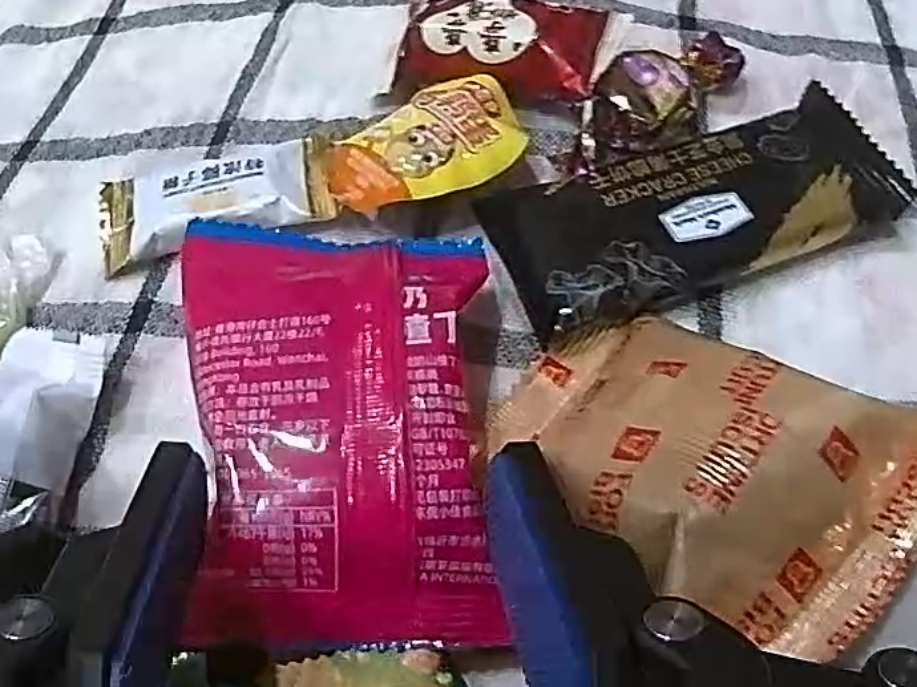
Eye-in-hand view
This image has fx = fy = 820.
(1) If this photo were printed on clear film and viewed from the back, would the black cracker packet seen at (633, 237) be on the left or right of the red packet seen at (330, 382)?
Solution: Left.
(2) Which way would a fan aimed from the yellow packet seen at (448, 141) at the black cracker packet seen at (633, 237) push the air, left or right as seen by the camera?
Solution: Right.
